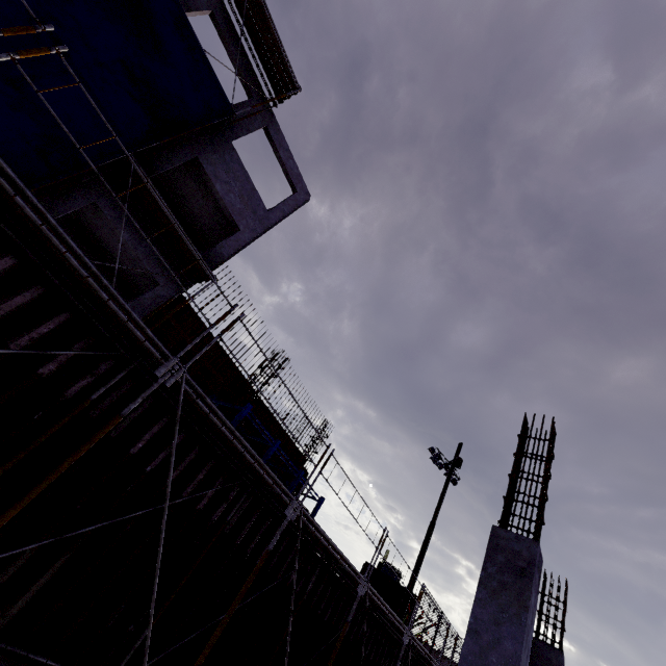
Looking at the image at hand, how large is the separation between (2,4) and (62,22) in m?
1.05

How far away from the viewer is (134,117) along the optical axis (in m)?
8.88

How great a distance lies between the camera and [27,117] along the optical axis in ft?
24.0

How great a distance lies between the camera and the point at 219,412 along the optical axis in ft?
18.3

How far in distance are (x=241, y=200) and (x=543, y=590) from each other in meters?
15.5

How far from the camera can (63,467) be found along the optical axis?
13.2ft

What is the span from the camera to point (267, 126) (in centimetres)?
1441

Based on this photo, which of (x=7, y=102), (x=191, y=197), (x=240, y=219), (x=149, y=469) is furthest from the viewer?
(x=191, y=197)

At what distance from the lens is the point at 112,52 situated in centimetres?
848

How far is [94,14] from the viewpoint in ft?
26.9

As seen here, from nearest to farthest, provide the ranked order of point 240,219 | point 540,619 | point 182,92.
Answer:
point 540,619
point 182,92
point 240,219

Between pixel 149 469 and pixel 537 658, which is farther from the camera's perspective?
pixel 537 658

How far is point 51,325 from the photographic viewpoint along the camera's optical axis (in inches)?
203

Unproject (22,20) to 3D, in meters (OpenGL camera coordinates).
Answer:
(-6.74, 6.79, -7.23)

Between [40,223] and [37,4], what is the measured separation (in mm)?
7734

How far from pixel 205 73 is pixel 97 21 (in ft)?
9.43

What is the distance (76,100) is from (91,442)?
847 centimetres

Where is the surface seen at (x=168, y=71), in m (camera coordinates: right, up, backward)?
(-4.72, 7.48, -9.52)

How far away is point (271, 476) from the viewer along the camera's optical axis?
6793mm

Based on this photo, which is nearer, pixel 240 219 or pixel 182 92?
pixel 182 92

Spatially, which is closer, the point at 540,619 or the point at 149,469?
the point at 149,469

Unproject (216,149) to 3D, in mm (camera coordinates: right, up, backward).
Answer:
(-4399, 6963, -12625)

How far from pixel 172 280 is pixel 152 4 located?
7.62 meters
